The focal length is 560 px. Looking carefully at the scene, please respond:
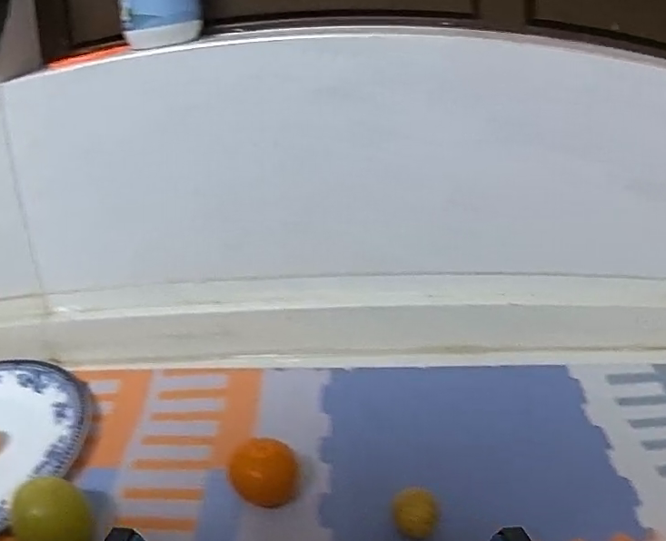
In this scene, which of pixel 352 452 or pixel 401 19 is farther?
pixel 401 19

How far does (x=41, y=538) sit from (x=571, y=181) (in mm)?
431

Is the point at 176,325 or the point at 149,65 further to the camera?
the point at 176,325

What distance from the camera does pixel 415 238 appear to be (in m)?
0.426

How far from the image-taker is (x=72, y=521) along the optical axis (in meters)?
0.250

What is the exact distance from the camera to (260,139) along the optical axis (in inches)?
15.46

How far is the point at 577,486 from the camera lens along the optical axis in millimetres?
301

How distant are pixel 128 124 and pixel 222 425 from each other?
229 millimetres

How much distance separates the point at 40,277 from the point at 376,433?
0.307 meters

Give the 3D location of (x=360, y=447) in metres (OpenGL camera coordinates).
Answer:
(0.018, -0.112, -0.343)

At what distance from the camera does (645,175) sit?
1.314 feet

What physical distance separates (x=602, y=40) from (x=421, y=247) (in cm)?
24.9

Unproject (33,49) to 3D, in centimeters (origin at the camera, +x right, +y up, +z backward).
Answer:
(-24.8, 20.1, -40.4)

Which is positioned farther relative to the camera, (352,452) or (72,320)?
(72,320)

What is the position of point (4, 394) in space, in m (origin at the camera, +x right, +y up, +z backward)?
(-0.271, -0.091, -0.396)

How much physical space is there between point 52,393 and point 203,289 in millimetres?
146

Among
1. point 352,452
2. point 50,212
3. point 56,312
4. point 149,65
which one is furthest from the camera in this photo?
point 56,312

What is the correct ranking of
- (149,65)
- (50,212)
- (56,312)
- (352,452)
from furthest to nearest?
(56,312), (50,212), (149,65), (352,452)

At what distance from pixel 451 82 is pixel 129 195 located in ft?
0.817

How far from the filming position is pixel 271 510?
0.963 ft

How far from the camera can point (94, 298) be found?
0.441 metres

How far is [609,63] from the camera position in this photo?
36.5 cm

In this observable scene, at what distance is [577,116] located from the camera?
38.3 centimetres
